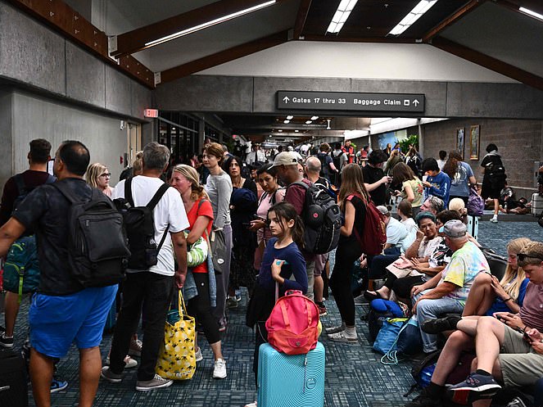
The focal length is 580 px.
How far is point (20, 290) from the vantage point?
3929mm

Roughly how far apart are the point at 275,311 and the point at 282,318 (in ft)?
0.19

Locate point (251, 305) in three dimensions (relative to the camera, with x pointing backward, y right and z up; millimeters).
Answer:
(-3742, -131, -652)

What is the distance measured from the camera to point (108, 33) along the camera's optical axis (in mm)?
9573

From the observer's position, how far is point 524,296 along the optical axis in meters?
3.93

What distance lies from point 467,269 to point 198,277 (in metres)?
2.03

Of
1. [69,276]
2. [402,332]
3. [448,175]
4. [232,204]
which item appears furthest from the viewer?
[448,175]

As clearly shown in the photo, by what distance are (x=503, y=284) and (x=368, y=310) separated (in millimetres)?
1698

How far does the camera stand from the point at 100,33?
899 cm

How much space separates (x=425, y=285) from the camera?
4.90 meters

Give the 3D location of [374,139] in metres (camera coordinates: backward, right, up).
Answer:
(-33.13, 5.92, 3.66)

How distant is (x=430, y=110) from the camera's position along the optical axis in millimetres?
14926

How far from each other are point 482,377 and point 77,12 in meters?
6.96

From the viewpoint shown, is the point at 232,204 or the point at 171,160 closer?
the point at 232,204

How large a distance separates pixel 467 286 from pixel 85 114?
6887mm

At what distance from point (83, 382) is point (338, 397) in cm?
166

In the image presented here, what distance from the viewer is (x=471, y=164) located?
21.1 meters

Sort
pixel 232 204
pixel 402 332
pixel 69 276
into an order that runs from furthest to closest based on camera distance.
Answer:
pixel 232 204
pixel 402 332
pixel 69 276

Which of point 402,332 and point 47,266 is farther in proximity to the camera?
point 402,332

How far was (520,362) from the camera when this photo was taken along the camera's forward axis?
328cm

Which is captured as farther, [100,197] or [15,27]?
[15,27]

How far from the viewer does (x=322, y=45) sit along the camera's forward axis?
14787 millimetres

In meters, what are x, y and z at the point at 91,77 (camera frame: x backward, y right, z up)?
(-8.80, -2.72, 1.91)
